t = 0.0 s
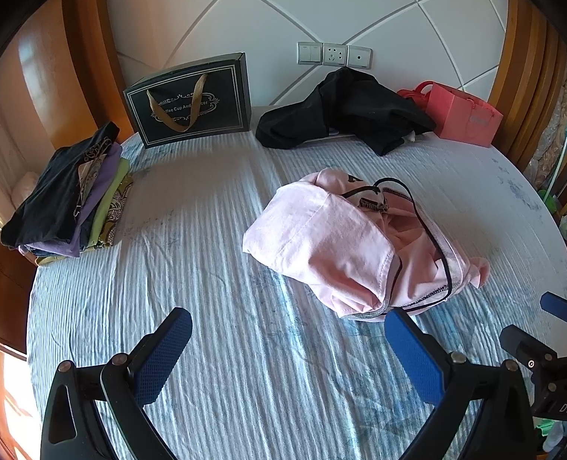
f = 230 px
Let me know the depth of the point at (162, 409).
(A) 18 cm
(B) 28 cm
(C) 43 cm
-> A
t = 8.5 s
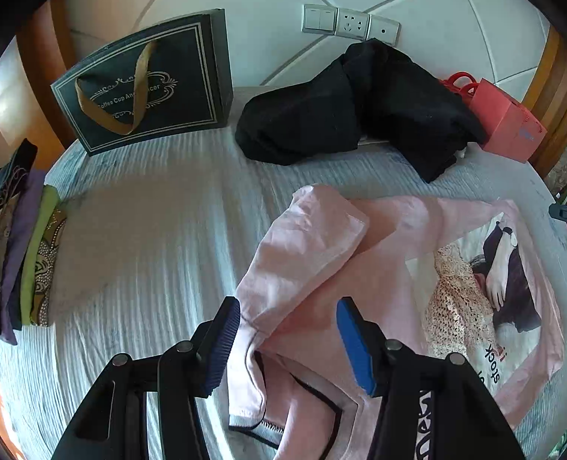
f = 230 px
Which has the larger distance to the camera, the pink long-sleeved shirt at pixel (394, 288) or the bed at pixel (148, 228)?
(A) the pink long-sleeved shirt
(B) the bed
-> B
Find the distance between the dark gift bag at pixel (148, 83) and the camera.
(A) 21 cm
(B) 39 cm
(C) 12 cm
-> A
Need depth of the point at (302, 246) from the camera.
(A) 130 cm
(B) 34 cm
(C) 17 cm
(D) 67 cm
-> C
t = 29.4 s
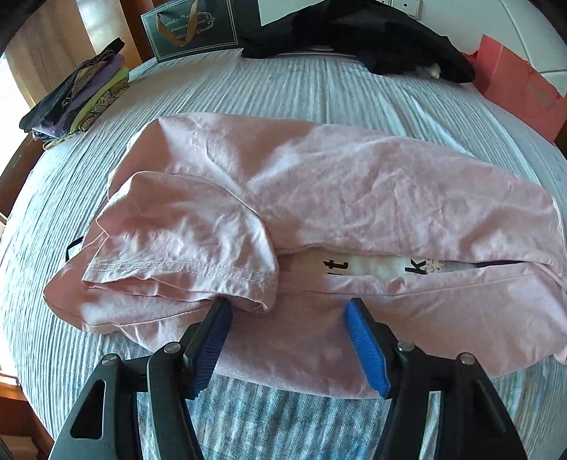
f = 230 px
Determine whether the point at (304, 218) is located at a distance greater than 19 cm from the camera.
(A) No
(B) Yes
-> A
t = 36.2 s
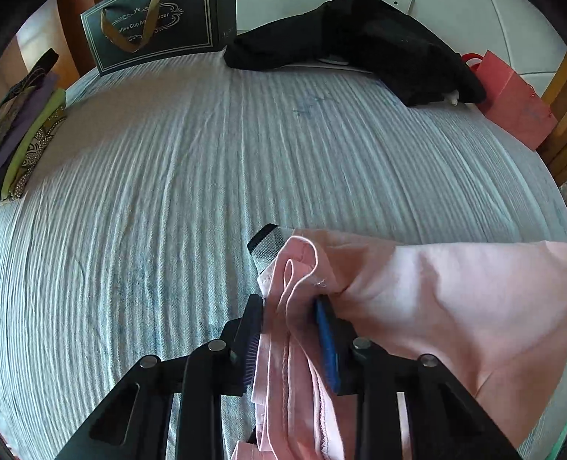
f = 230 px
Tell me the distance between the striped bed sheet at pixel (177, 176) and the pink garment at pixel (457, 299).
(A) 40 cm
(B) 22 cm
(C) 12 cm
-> B
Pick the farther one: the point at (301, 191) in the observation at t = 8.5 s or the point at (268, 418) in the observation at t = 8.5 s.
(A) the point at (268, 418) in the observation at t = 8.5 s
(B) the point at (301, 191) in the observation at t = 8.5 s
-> B
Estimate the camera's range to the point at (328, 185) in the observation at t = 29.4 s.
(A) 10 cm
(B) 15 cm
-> B
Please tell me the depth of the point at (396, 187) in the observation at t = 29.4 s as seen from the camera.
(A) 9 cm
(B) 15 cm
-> B
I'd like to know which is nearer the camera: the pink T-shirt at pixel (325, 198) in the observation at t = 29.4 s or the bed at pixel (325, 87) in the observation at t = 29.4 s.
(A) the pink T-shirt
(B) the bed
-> A
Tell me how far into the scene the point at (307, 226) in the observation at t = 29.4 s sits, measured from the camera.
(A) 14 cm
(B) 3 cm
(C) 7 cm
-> A
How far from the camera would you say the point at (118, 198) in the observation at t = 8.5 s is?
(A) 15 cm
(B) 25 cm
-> B
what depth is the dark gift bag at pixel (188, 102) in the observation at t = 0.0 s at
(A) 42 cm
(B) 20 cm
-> A
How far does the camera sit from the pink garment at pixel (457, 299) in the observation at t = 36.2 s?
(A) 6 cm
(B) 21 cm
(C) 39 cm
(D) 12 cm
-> D
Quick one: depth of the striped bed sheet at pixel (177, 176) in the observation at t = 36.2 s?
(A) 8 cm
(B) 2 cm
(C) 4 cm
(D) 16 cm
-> D
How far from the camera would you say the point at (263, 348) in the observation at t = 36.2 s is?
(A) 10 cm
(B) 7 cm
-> A
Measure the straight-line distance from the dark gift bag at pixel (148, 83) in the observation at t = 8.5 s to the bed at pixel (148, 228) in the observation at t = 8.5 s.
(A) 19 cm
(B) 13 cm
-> A
